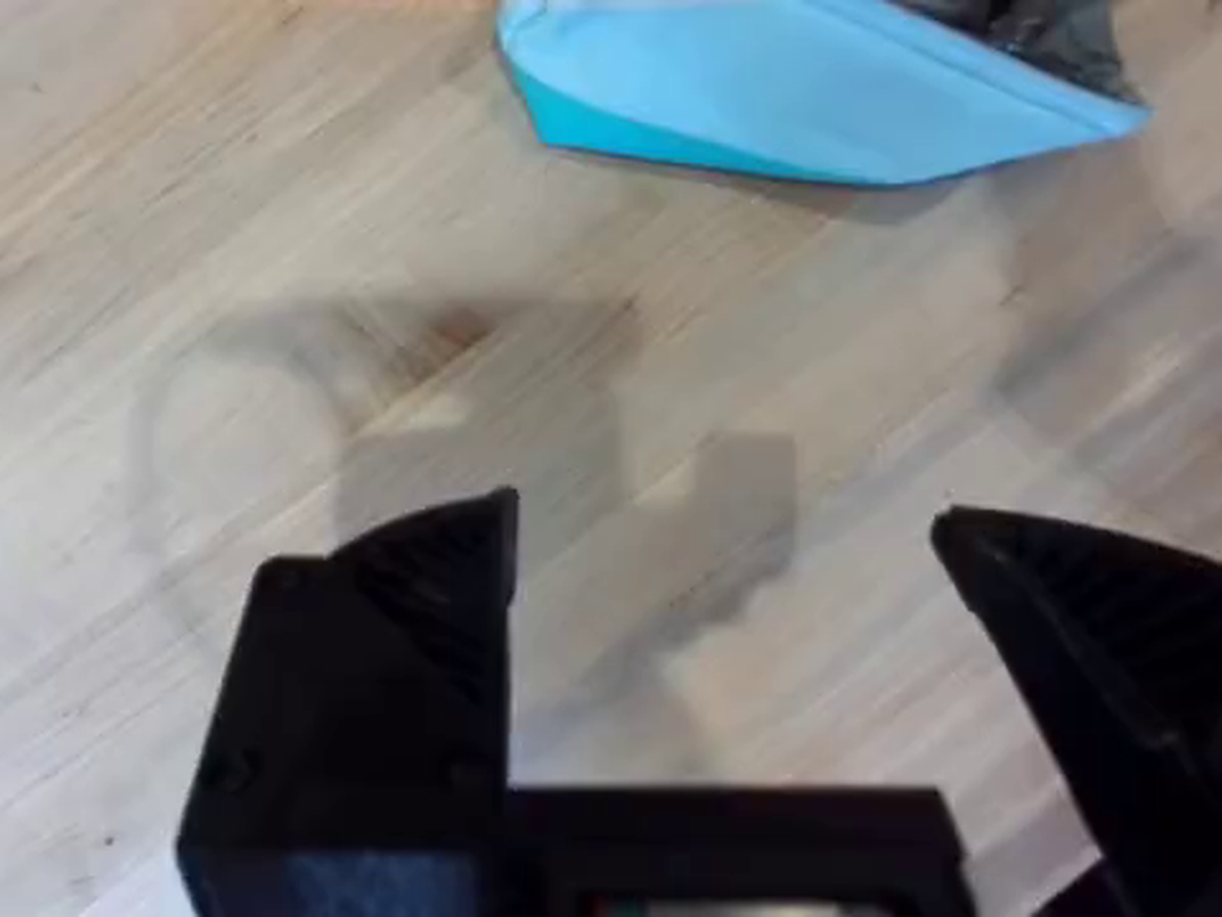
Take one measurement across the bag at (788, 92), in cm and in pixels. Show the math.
Physical size ≈ 21.6 cm
Edge pixels: (520, 92), (1093, 92)
Size in pixels = 1093 − 520 = 573 px
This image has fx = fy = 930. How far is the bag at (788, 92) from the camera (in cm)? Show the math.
Depth = focal length × physical size ÷ size in pixels = 930 × 21.6 ÷ 573 = 35.1 cm
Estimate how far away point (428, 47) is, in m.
0.377
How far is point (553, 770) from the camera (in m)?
0.391
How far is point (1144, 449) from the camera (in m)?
0.417
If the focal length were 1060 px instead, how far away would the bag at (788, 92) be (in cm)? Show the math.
Depth = focal length × physical size ÷ size in pixels = 1060 × 21.6 ÷ 573 = 40.0 cm
